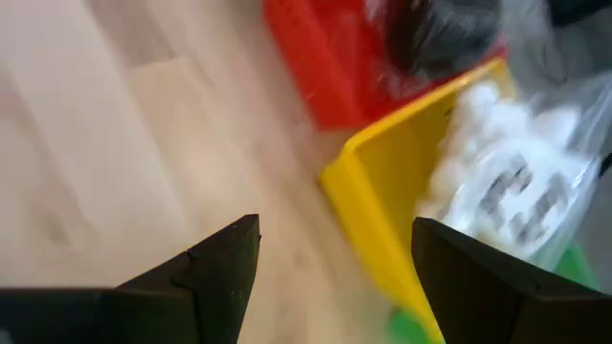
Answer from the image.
sideways offset the wrapped black disc at pixel (449,28) vs gripper
1. 82 mm to the right
2. 82 mm to the left
-> 1. 82 mm to the right
Given the wrist camera frame, should the end effector be moved up or down to point directly at the wrapped black disc at pixel (449,28)?
1. down
2. up
-> 2. up
How far the fingers are from the red tray at pixel (334,66)?
1. 41 mm
2. 85 mm
3. 20 mm
4. 10 mm
-> 2. 85 mm
